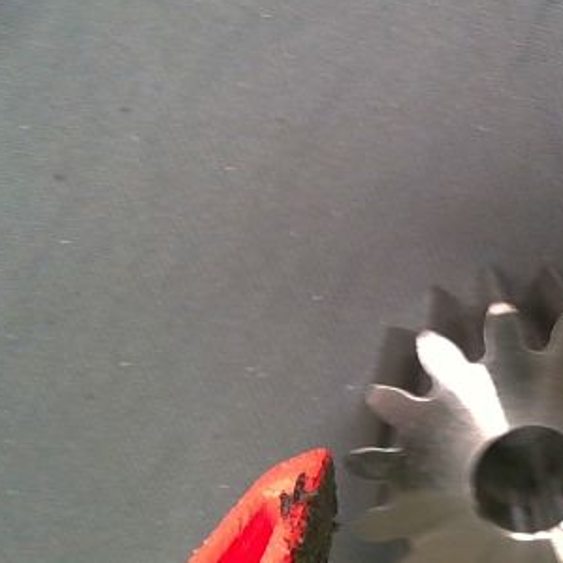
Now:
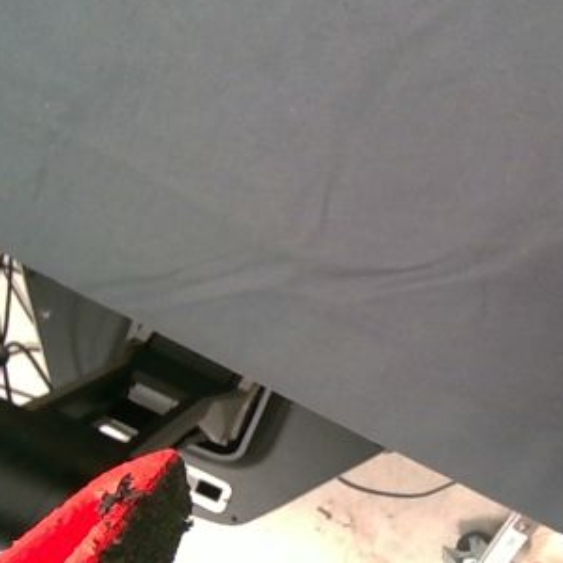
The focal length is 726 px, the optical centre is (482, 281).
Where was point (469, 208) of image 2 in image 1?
out of view
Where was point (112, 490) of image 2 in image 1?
on the gripper
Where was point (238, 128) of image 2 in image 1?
out of view
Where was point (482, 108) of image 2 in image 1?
out of view
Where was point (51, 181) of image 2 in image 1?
out of view
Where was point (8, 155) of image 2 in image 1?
out of view
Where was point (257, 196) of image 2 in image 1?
out of view
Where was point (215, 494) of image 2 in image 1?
out of view
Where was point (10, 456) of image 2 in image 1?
out of view
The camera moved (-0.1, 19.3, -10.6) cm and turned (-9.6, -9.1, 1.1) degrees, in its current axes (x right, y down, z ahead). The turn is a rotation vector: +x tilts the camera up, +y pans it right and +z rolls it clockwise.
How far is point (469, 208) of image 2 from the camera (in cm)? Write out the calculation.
Same point in image 1: out of view, so can't triangulate
Depth by eye ≈ 31.6 cm
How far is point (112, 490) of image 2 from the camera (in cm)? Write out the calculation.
Same point in image 1: it moves with the camera, so can't triangulate
Depth by eye ≈ 8.2 cm
